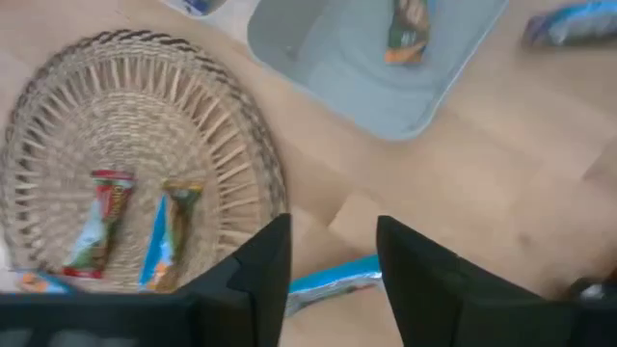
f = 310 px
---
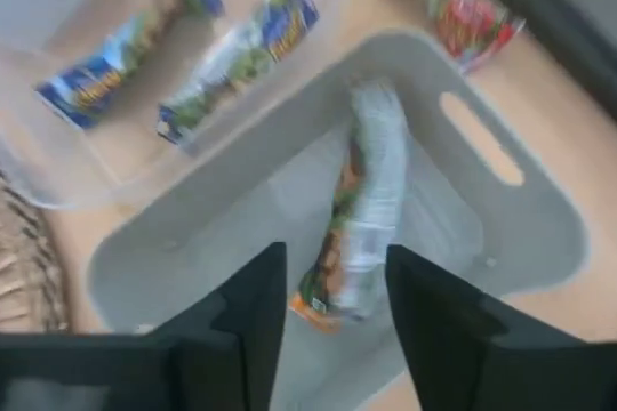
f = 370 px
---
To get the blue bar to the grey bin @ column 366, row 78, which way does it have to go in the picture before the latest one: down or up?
Up
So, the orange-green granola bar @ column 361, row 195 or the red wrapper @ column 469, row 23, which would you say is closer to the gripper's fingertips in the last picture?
The orange-green granola bar
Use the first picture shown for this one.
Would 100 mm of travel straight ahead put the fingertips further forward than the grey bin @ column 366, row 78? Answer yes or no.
No
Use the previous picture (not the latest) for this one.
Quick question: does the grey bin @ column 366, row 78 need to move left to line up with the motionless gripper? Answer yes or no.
Yes
